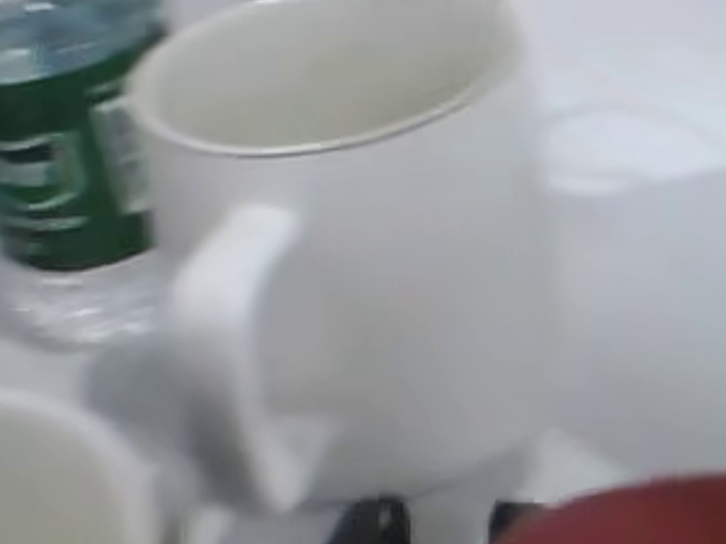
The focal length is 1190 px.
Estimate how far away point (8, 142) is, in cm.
26.9
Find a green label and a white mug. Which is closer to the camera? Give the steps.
Green label: pixel (47, 139), depth ≈ 26.8 cm
White mug: pixel (302, 212), depth ≈ 20.9 cm
Comparison: 20.9 < 26.8
Answer: white mug
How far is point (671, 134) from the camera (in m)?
0.365
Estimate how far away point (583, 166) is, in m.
0.357
